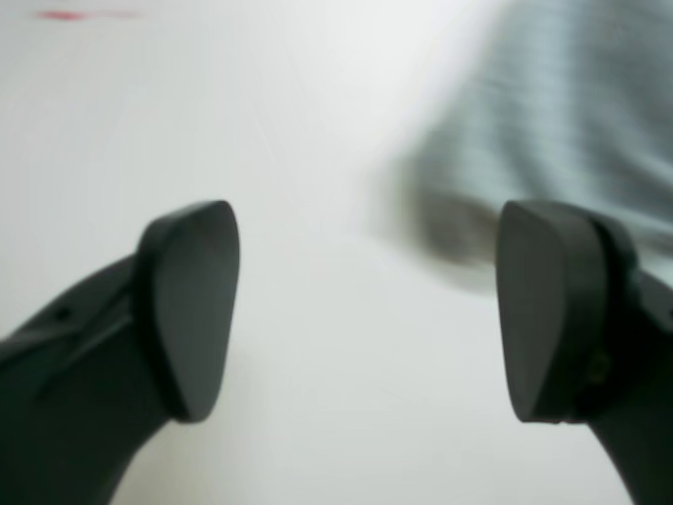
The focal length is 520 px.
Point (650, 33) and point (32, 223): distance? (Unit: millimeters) 305 mm
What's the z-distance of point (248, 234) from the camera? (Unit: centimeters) 22.3 cm
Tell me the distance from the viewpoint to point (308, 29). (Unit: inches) 11.1 in
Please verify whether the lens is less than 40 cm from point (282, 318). Yes
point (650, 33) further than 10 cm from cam Yes
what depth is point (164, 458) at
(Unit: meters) 0.184 m
